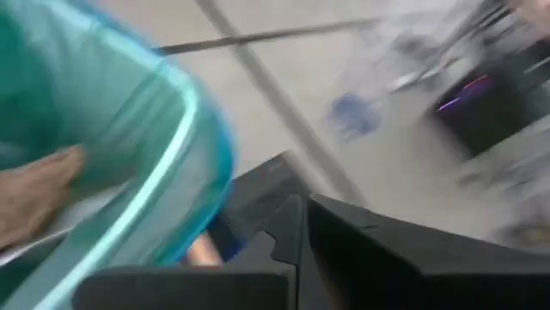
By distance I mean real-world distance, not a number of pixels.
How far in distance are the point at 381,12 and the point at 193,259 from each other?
3170 mm

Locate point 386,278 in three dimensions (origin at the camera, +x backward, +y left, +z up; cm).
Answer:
(-3.6, -1.4, -1.6)

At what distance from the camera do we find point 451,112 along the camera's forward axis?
6.418ft

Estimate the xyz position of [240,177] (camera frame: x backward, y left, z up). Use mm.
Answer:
(-686, 90, -51)

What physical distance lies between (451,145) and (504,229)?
62.7cm

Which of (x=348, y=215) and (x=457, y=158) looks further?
(x=457, y=158)

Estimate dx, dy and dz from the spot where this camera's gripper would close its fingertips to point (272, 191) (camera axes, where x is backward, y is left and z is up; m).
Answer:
(-0.587, 0.020, -0.068)

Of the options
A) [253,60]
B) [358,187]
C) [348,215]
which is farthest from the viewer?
[253,60]

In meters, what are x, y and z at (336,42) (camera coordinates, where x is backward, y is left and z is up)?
(-2.262, -0.489, 0.932)

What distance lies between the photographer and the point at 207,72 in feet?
5.405

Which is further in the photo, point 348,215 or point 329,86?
point 329,86

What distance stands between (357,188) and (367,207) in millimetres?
115

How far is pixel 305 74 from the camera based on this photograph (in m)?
1.924

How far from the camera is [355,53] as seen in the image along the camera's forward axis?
7.417 feet

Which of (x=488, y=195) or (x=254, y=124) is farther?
(x=488, y=195)

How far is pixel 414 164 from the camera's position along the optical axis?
1786mm

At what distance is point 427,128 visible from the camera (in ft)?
6.658

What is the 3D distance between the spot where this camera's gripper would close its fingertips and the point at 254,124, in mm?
1460

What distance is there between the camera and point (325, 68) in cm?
203.1

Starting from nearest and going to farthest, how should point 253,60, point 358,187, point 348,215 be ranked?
point 348,215 < point 358,187 < point 253,60

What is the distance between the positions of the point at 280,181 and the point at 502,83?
1.728 meters

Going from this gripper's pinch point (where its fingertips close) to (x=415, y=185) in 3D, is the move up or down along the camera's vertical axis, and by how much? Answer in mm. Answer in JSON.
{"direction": "down", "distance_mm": 156}

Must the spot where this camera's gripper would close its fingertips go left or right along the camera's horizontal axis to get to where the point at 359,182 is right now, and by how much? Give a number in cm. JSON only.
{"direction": "right", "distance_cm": 45.6}

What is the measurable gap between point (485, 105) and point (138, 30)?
2218mm

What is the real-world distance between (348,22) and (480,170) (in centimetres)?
163.1

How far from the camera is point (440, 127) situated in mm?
2061

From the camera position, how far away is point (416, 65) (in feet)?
8.093
